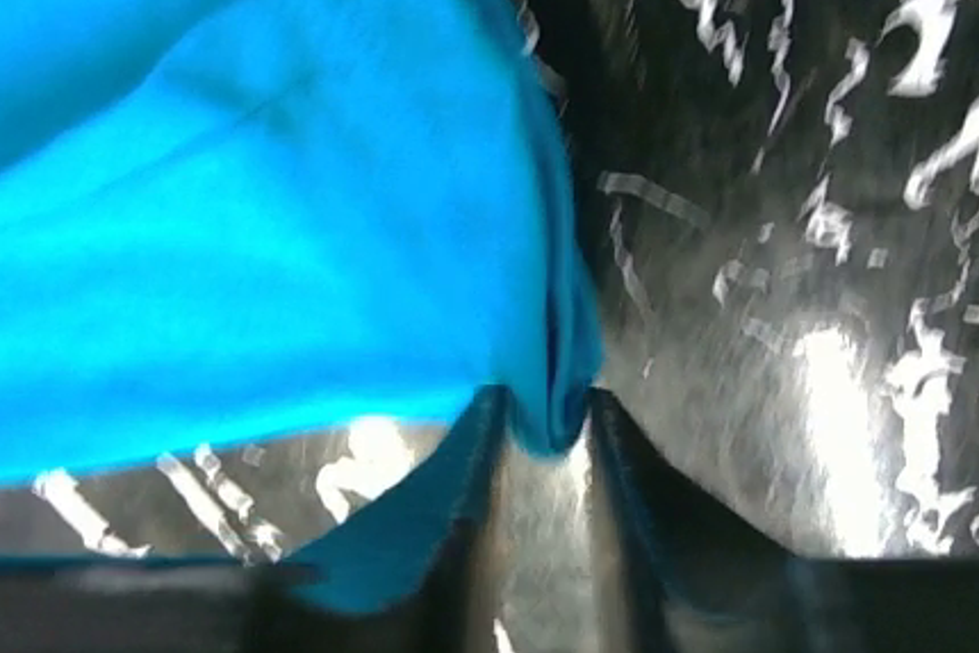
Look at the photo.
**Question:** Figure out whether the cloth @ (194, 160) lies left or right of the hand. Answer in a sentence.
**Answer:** I'm going with left.

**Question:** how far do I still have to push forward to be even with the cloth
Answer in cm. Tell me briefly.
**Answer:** Approximately 2.1 centimetres.

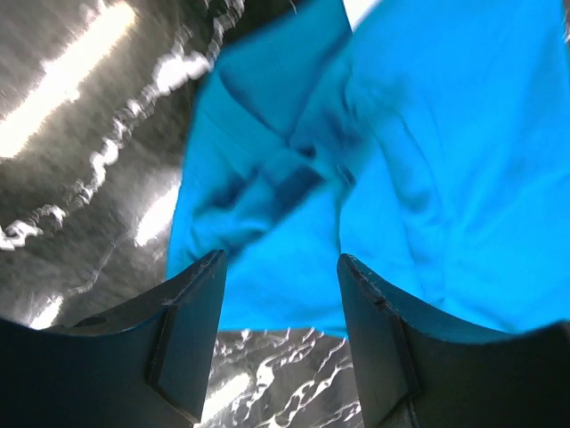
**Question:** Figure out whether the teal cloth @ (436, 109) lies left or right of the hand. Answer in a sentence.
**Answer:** I'm going with right.

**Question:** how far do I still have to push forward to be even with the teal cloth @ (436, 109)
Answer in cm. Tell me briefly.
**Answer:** Approximately 9.5 centimetres.

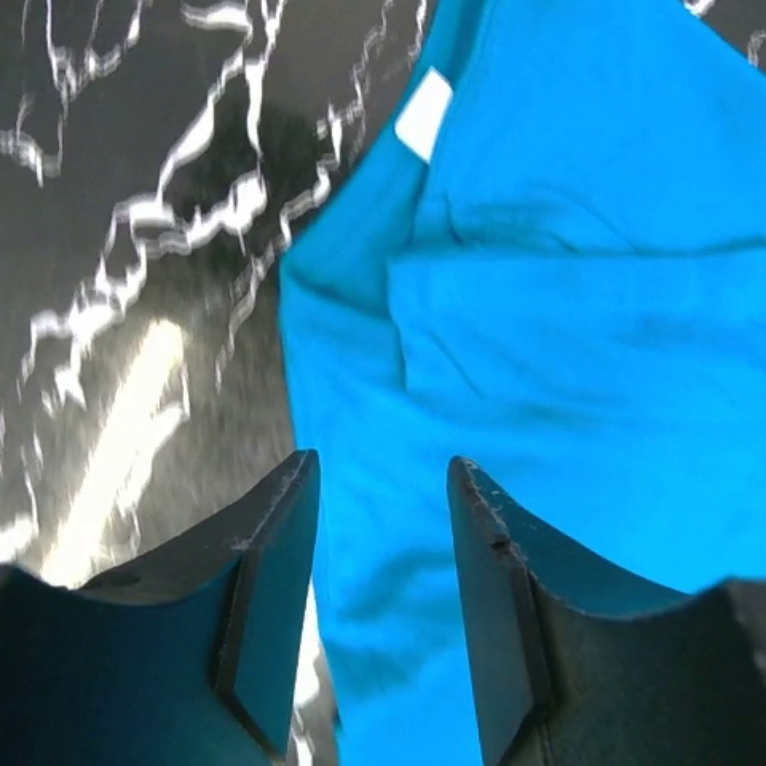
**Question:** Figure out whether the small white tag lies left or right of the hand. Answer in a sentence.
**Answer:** I'm going with right.

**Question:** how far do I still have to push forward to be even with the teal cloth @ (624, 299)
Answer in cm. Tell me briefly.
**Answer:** Approximately 11.6 centimetres.

